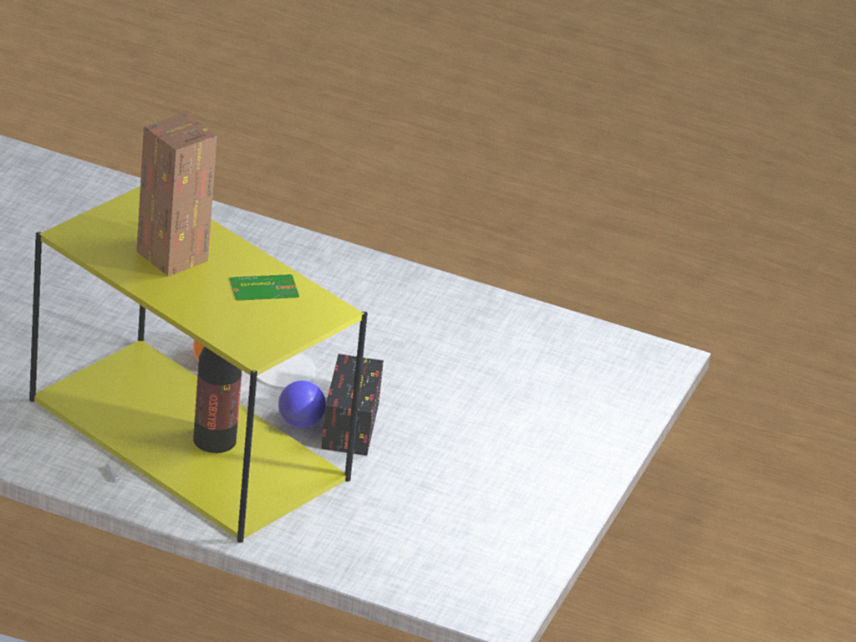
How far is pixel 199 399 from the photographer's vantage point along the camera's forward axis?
4.993 meters

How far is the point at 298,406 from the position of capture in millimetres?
5066

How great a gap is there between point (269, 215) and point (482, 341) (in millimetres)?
1670

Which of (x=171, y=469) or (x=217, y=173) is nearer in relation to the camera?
(x=171, y=469)

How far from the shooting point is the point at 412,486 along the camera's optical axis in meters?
5.023

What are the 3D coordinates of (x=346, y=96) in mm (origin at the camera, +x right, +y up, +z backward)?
(-162, 447, -7309)

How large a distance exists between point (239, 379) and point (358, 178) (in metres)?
2.122

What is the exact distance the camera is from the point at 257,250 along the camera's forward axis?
16.281 ft

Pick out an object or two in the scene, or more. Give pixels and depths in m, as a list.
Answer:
- box [343, 405]: 5.036 m
- ball [302, 404]: 5.066 m

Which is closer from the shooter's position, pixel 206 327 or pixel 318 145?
pixel 206 327

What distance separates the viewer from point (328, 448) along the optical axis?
5071 mm

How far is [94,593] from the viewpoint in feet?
19.590

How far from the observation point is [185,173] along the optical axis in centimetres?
481.1

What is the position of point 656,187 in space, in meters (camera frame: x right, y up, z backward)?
(0.444, 0.259, -7.139)

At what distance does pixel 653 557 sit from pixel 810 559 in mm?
271

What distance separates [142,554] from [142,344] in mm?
918

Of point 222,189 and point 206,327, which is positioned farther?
point 222,189

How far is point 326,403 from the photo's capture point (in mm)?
5035
